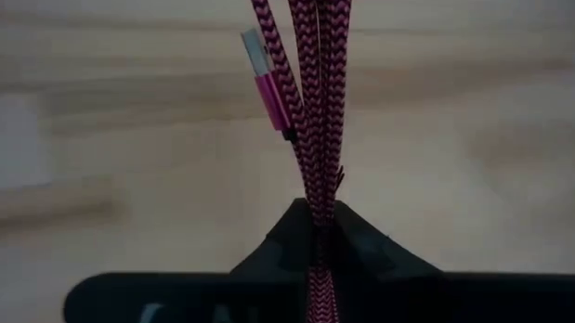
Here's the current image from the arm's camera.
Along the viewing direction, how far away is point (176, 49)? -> The camera is 6.0 inches from point (176, 49).
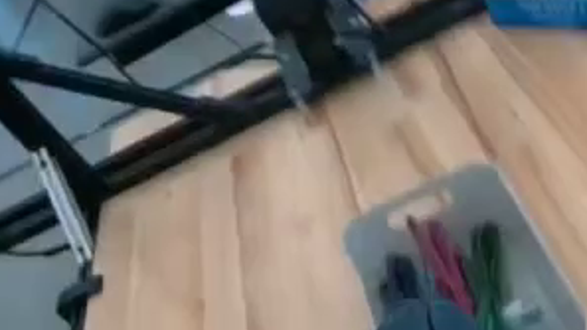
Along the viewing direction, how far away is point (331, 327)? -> The camera is 22.1 inches from point (331, 327).
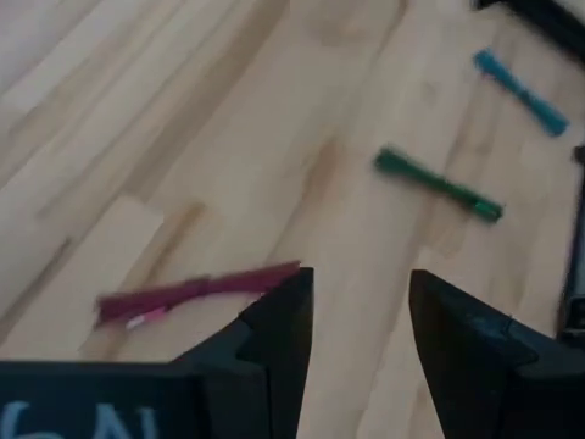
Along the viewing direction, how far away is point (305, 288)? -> The camera is 3.6 inches from point (305, 288).
